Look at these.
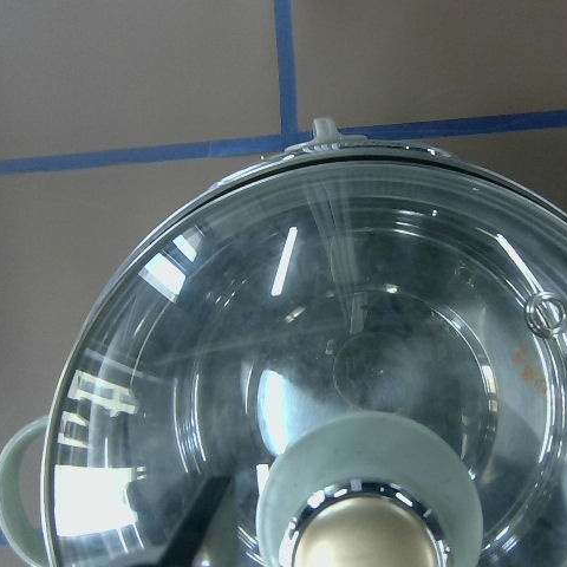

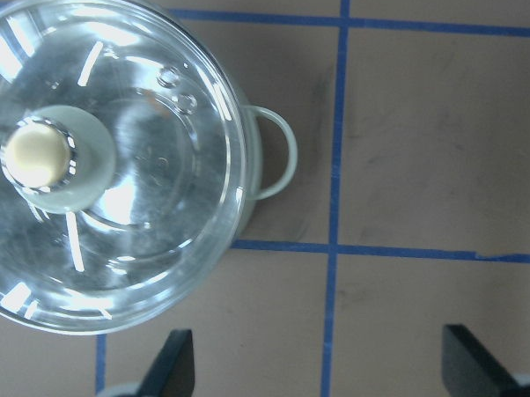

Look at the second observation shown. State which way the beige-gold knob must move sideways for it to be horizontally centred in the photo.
right
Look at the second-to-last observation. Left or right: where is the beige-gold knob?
right
